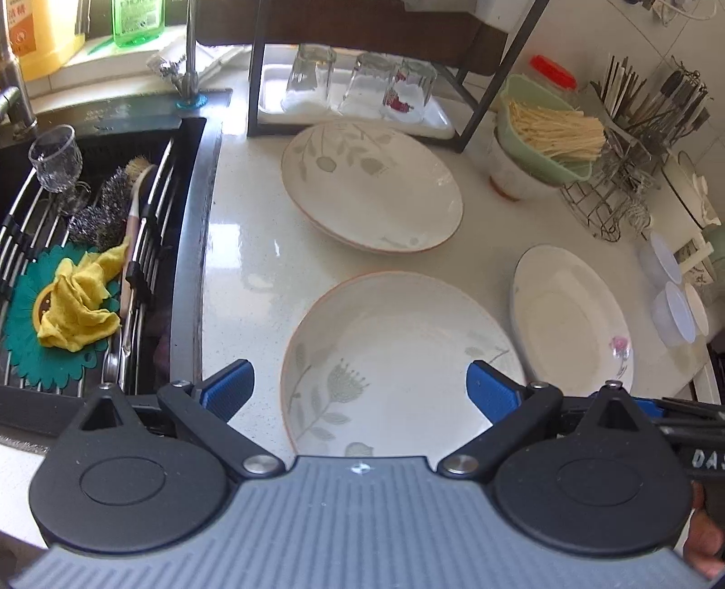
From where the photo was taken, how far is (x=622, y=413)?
0.07 metres

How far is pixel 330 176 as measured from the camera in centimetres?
33.5

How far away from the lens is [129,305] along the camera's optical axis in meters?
0.25

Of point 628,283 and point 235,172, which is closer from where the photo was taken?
point 235,172

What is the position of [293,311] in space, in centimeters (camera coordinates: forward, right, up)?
(25.6, -5.2, -2.0)

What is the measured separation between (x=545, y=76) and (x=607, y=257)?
0.31 metres

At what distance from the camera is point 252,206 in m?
0.29

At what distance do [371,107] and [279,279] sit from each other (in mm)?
285

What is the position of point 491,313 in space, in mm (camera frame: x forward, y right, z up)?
(309, 124, -27)

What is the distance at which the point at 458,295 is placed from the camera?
0.26 m

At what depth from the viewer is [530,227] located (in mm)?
399

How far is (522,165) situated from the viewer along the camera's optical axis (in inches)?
13.67

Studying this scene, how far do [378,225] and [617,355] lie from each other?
0.31m

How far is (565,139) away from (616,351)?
259mm

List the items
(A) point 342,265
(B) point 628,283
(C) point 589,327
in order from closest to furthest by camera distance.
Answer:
1. (A) point 342,265
2. (C) point 589,327
3. (B) point 628,283

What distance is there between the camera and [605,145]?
41.5 cm

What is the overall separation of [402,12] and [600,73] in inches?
18.66

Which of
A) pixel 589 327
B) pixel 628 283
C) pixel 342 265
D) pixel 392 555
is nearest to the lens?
pixel 392 555

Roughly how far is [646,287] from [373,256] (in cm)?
51.7

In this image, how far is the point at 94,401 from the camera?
7.0cm

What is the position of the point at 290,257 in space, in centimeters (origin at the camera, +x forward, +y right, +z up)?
(28.0, -6.0, 2.3)

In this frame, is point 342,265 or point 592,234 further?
point 592,234

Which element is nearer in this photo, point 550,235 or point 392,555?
point 392,555
